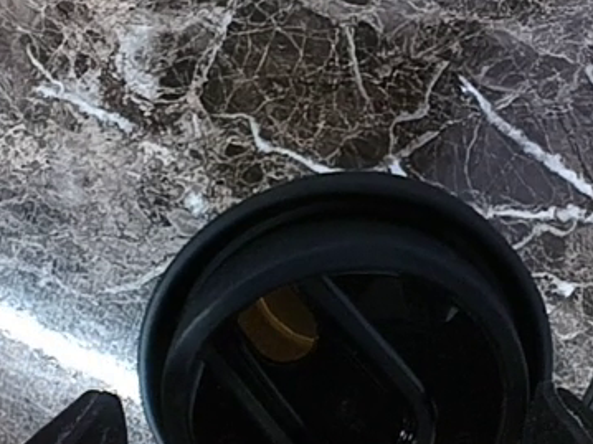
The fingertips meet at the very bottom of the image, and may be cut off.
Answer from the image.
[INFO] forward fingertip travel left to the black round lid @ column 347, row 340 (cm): 1.1
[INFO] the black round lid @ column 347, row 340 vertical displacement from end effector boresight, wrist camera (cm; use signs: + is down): -1.2
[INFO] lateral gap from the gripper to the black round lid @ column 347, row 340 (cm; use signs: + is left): -0.4
